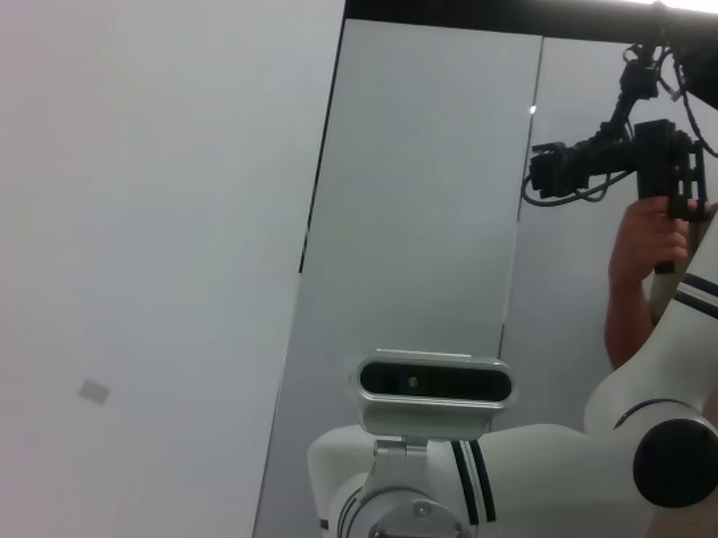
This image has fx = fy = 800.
The distance from the camera to the surface at x=598, y=243 comes out to 1.5m.
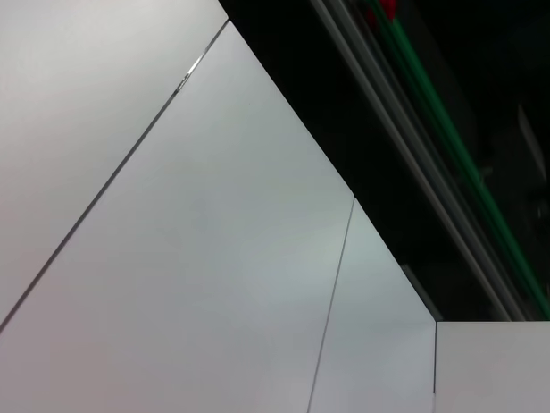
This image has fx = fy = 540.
The distance from the camera to the pale panelled walls at x=172, y=259 comes out to 0.6m.
